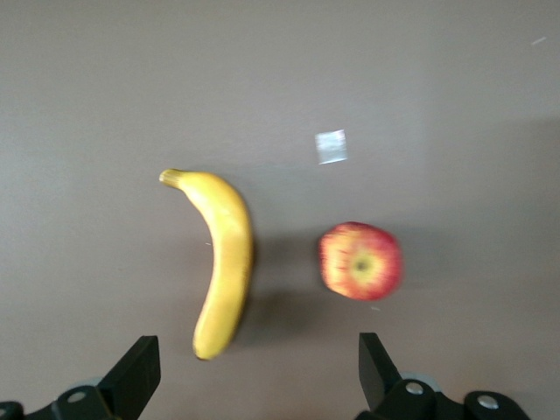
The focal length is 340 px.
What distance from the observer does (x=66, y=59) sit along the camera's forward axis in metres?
0.34

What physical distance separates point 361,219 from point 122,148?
25.1 centimetres

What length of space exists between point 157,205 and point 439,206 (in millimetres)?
281

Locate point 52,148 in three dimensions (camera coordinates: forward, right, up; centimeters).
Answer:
(34.6, -23.6, 6.7)

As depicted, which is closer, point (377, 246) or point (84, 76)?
point (377, 246)

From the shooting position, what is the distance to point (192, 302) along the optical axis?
13.86 inches

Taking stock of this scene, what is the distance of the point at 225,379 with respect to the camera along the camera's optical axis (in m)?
0.36

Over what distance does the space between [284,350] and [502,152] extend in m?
0.29

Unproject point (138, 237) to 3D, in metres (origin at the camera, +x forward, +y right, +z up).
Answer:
(0.349, -0.149, -0.025)

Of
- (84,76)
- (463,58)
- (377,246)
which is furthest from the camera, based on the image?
(84,76)

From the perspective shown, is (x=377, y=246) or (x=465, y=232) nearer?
(x=377, y=246)

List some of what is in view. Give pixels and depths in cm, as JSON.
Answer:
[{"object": "banana", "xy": [223, 263], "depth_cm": 31.2}]

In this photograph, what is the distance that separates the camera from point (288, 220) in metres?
0.34

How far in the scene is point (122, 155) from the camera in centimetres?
34.2

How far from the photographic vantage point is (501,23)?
313mm

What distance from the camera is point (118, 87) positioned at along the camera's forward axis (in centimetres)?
33.7

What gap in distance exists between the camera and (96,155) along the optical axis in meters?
0.34

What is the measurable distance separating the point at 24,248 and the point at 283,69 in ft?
1.08
